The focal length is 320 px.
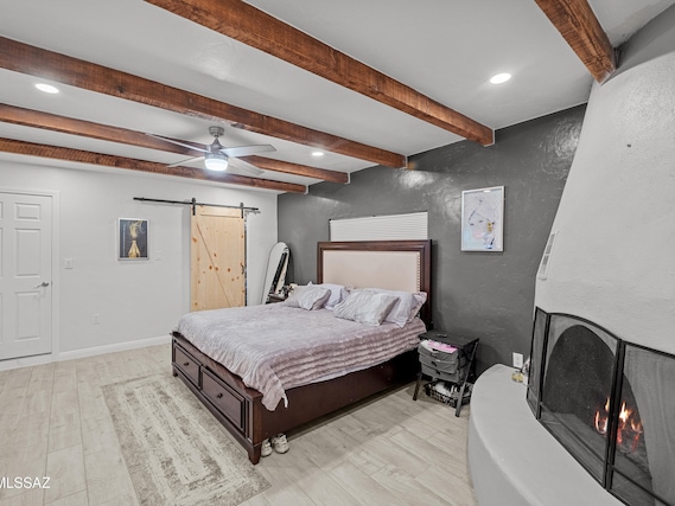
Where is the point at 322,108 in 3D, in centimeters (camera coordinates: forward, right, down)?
(254, -13, -113)

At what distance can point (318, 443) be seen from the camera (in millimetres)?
2404

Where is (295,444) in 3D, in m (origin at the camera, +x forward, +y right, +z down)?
(2.39, -0.31, 1.42)

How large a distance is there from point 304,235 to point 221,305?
181cm

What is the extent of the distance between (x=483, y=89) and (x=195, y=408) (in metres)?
3.46

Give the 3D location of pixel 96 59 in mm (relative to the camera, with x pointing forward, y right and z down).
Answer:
(1823, -1391, -1115)

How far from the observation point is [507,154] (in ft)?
9.85

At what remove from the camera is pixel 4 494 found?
71.4 inches

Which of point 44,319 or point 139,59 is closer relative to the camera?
point 139,59

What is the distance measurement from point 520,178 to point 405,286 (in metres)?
1.62

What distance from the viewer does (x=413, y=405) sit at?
300cm

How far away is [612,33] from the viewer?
169 centimetres

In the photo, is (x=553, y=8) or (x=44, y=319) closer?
(x=553, y=8)

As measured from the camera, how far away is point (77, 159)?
344 centimetres

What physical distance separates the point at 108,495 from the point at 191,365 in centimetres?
130

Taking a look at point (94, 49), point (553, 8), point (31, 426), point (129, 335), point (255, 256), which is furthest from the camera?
point (255, 256)

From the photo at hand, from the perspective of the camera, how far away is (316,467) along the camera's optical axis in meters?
2.14

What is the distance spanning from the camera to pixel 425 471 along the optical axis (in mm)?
2114

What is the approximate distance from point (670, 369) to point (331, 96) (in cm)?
228

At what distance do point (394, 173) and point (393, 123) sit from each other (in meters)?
1.22

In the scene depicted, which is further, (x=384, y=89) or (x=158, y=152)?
(x=158, y=152)

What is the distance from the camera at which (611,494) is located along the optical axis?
52.6 inches

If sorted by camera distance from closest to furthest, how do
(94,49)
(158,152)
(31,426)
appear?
(94,49)
(31,426)
(158,152)
